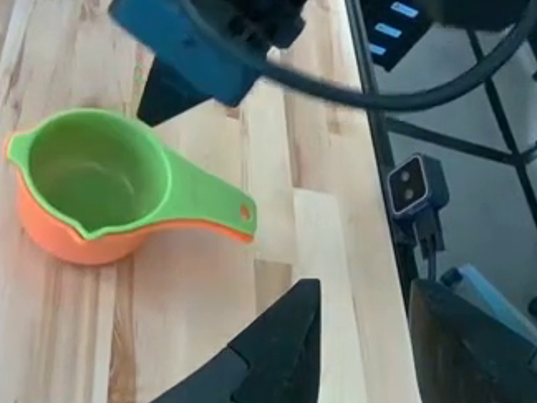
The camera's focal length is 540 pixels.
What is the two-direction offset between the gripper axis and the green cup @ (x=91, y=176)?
left: 161 mm, down: 41 mm

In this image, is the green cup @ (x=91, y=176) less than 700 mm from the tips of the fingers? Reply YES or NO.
YES

